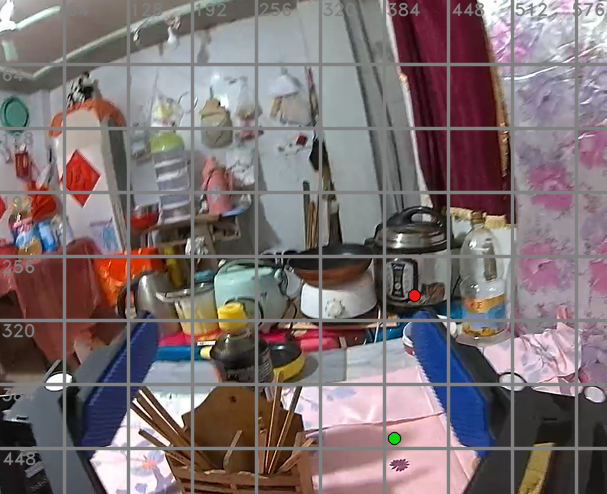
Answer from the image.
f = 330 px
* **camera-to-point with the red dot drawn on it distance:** 0.89 m
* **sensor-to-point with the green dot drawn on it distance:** 0.44 m
